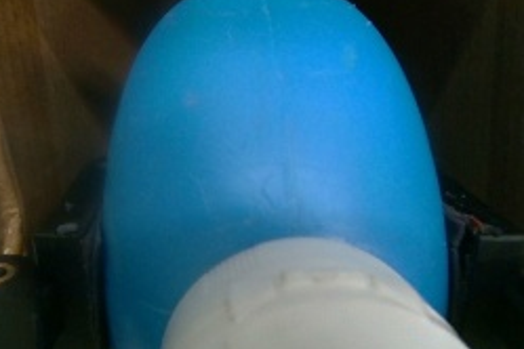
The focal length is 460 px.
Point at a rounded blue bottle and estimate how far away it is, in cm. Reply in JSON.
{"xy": [270, 148], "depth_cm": 7.1}
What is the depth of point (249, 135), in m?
0.07
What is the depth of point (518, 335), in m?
0.07
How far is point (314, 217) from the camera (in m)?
0.07
